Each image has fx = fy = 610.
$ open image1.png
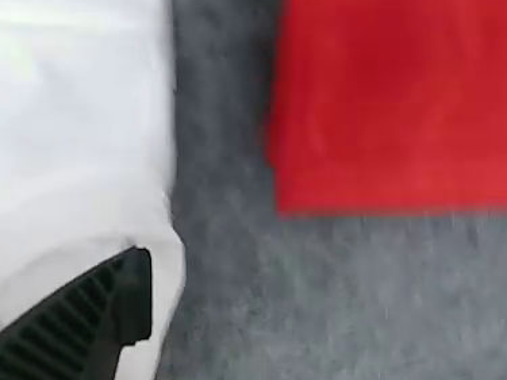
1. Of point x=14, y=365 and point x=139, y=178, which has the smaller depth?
point x=14, y=365
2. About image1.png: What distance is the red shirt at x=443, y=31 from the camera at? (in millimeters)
215
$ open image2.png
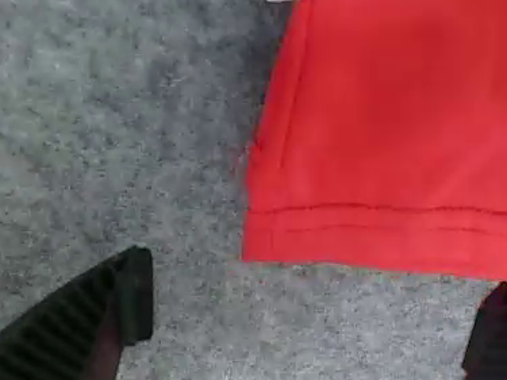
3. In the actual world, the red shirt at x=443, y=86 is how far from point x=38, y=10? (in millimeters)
111
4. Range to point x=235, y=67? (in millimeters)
177
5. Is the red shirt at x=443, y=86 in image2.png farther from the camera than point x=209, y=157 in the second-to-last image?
No.
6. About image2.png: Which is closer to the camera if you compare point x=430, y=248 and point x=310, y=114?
point x=310, y=114
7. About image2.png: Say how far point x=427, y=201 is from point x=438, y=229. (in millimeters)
10
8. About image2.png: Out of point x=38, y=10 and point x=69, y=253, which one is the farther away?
point x=69, y=253
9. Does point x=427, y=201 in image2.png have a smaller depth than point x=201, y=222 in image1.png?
Yes.
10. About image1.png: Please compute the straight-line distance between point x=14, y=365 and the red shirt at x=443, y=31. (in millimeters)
180
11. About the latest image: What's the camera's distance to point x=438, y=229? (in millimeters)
183
